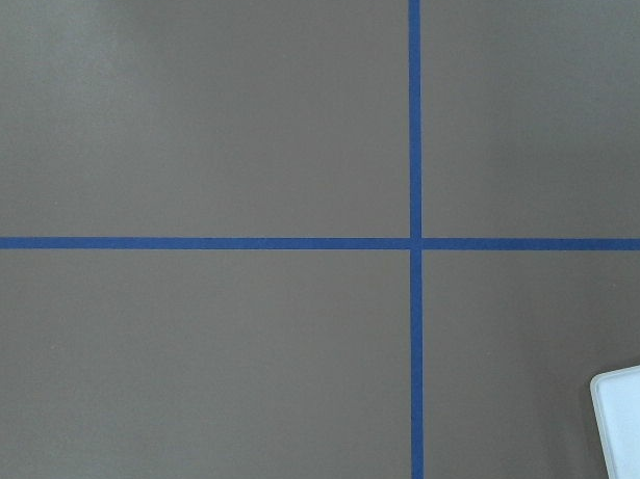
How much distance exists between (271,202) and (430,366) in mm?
194

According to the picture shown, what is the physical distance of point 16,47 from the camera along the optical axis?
0.42 m

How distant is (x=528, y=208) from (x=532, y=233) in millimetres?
22

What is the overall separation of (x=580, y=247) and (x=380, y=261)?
17.0 cm

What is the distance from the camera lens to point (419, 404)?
40.5 centimetres

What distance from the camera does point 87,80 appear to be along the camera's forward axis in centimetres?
42.1

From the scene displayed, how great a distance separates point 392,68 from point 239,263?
0.21 metres

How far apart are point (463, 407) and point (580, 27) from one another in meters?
0.34

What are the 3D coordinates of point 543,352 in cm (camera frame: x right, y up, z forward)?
(18.8, -9.6, 40.7)

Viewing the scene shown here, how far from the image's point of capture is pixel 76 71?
422 millimetres

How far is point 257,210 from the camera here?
41.5 centimetres

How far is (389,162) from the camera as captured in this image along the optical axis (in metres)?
0.42

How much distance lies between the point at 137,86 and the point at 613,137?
0.41 m

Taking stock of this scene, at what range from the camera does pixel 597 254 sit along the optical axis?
41.1cm

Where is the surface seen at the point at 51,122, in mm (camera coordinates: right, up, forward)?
(-233, 102, 419)

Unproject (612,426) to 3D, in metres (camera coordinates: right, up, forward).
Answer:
(0.243, -0.156, 0.401)

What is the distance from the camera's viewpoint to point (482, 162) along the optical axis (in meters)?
0.42

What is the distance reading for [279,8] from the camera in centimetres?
42.4
